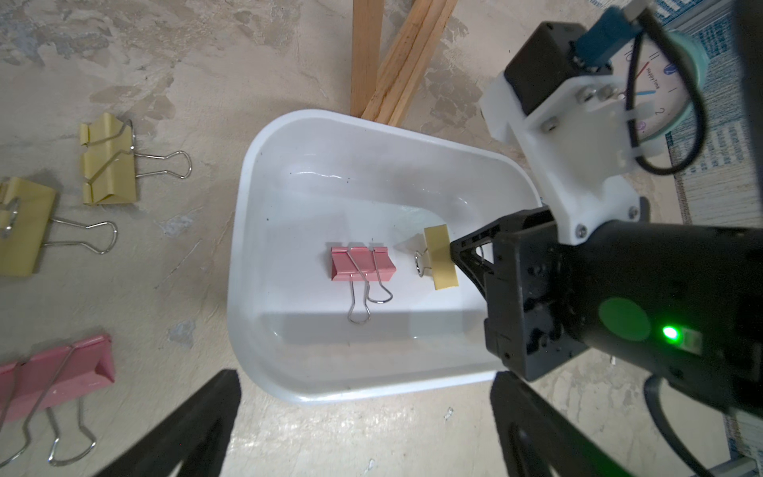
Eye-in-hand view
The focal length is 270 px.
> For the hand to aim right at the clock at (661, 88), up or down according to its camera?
up
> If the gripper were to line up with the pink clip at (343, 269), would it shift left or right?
left
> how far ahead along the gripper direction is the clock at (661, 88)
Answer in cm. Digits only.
27.0
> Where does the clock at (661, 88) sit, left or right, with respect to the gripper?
right
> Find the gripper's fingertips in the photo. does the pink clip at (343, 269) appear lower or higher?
higher
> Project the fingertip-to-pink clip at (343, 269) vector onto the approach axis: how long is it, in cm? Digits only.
11.0
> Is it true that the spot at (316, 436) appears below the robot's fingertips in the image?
yes
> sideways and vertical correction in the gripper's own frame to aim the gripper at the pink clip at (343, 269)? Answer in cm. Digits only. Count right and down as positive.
[-2.0, 3.0]
